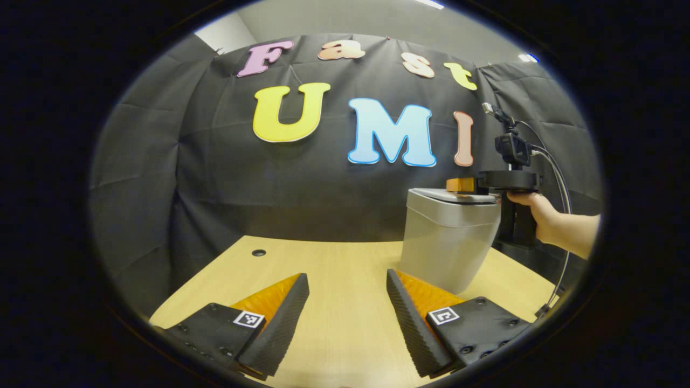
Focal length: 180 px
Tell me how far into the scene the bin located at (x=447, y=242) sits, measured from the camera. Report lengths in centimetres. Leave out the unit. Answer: 30.7
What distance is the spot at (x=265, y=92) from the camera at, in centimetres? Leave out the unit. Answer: 61.0
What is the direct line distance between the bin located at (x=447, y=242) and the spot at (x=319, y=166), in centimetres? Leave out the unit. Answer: 56.4
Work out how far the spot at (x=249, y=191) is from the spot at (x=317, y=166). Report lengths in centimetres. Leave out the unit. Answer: 34.0
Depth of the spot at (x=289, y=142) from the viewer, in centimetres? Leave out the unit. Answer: 66.8
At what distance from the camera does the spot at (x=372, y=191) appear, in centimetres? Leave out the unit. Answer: 72.2
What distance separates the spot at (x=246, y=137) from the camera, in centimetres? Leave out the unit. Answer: 65.1
